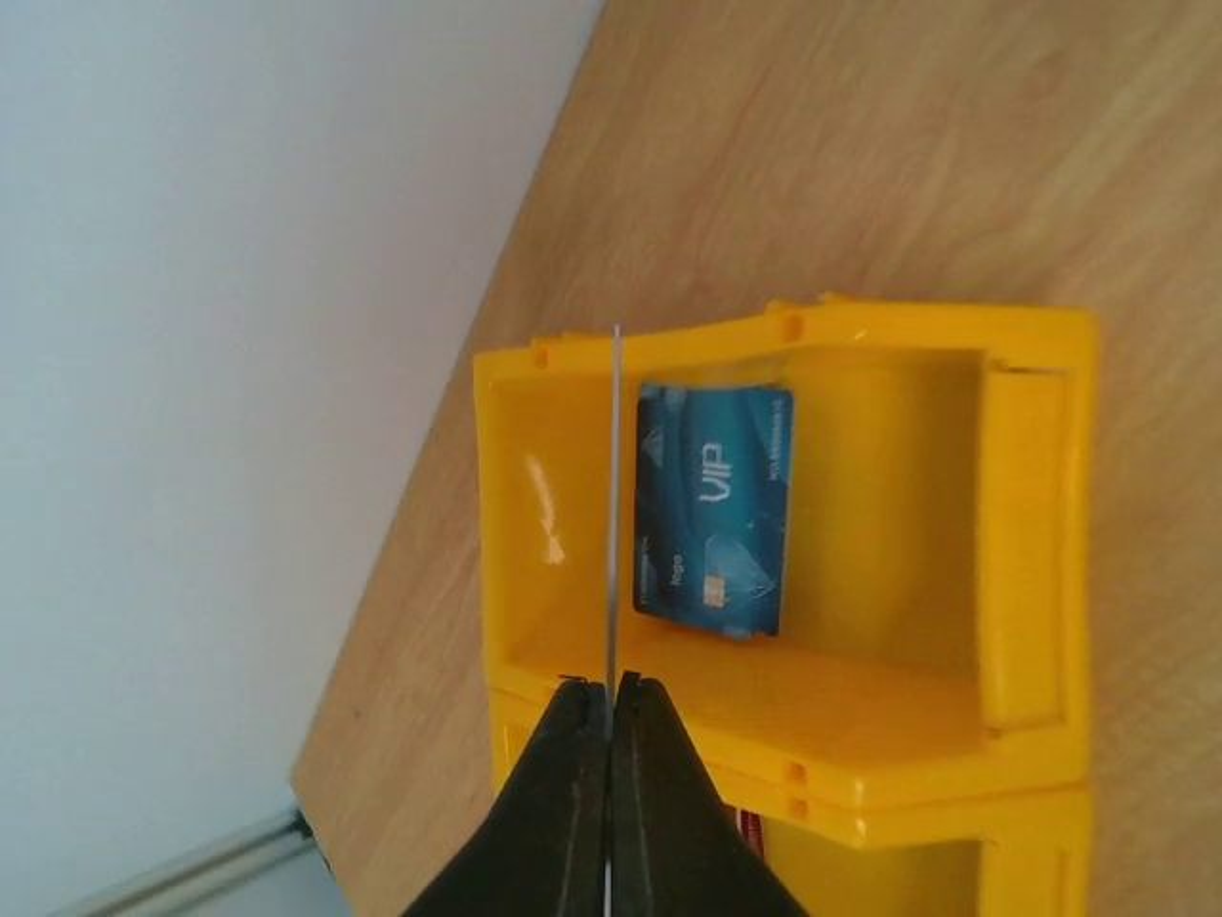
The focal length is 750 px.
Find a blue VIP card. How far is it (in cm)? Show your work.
Position in the image: (715, 447)
Opposite edges: (709, 628), (715, 390)
Span in pixels = √((715 − 709)² + (628 − 390)²) = 238 px
Actual span ≈ 8.7 cm
Distance from the camera = focal length × actual span ÷ span in pixels = 750 × 8.7 ÷ 238 = 27.4 cm
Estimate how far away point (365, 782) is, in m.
0.488
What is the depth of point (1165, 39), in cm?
19.1
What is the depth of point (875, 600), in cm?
25.0
